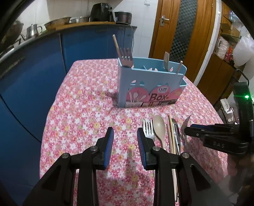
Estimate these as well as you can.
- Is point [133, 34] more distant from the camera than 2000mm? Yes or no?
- no
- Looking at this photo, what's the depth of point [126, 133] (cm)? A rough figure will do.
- 19cm
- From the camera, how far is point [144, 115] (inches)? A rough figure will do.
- 9in
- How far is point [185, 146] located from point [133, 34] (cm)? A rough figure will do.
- 157cm
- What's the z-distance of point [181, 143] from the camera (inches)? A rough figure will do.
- 7in
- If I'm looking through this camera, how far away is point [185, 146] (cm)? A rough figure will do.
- 18cm
